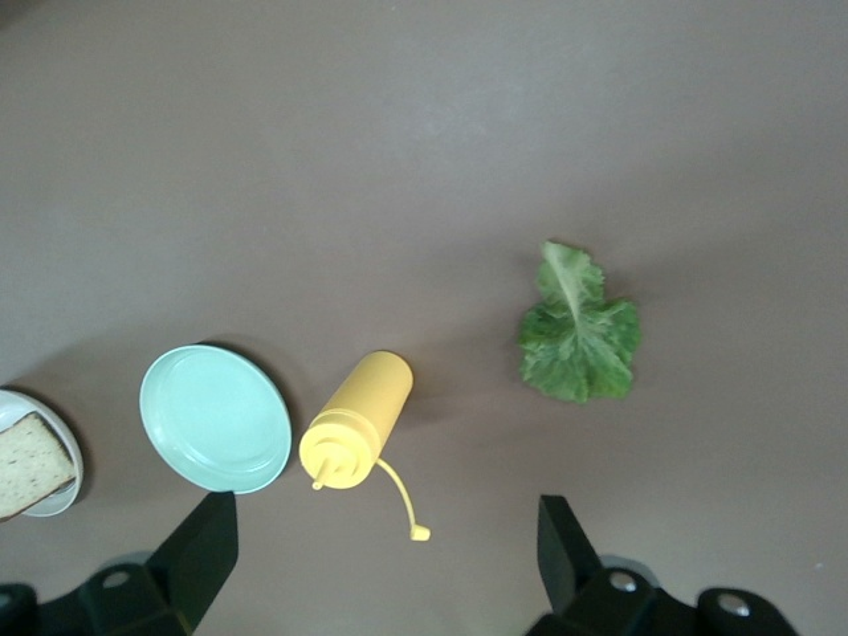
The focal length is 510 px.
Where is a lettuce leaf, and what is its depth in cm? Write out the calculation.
Location: (578, 338)
Endpoints: (565, 399), (598, 266)
Span in the image = sqrt((598 - 565)^2 + (399 - 266)^2) = 137 px
True span ≈ 13.8 cm
Distance = focal length * true span / span in the image = 510 * 13.8 / 137 = 51.4 cm
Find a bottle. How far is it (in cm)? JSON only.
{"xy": [342, 443], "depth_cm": 40.7}
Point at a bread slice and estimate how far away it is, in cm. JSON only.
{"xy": [36, 467], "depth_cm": 71.0}
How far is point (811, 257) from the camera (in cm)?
44.6
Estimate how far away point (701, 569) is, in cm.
56.2
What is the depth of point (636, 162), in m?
0.45
